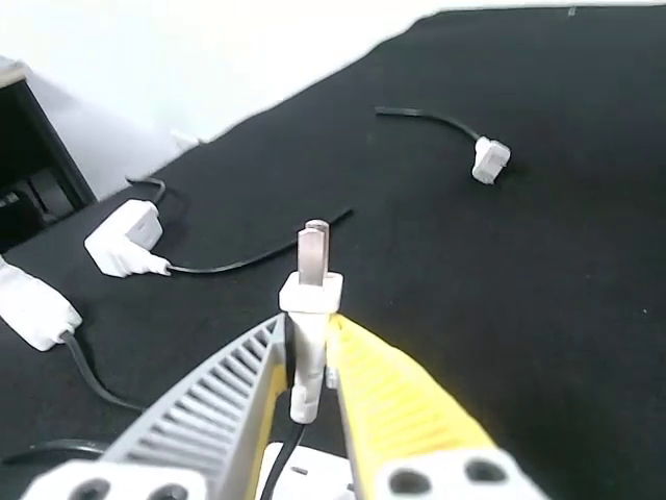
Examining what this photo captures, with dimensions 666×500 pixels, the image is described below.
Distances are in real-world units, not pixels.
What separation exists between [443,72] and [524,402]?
1.149 ft

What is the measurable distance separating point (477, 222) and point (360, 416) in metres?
0.21

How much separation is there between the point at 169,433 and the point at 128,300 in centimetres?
22.9

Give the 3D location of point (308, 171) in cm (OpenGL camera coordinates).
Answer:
(-1.0, 5.7, -37.1)

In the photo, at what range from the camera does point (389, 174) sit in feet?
1.13

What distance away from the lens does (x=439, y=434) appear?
0.08m

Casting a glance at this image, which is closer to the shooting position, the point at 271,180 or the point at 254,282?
the point at 254,282

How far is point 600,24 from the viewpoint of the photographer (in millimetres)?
463

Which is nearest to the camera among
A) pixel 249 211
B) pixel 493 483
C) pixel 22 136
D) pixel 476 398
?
pixel 493 483

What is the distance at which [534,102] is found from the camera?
0.37 meters

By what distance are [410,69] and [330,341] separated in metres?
0.42

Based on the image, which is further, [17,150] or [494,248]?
[17,150]

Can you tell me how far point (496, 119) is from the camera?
0.37 m

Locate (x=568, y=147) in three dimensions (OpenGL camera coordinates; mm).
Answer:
(167, 65, -322)

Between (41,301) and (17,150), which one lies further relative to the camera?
(17,150)

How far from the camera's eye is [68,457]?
0.712 feet

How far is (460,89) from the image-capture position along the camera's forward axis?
1.372ft

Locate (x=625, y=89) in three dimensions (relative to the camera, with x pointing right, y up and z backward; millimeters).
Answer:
(232, 118, -361)

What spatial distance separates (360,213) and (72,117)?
4.105 feet

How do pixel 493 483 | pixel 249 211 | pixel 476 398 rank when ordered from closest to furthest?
pixel 493 483
pixel 476 398
pixel 249 211

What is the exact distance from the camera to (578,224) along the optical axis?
26.4 cm

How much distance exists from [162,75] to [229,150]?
0.87 meters

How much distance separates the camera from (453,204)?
0.993 ft
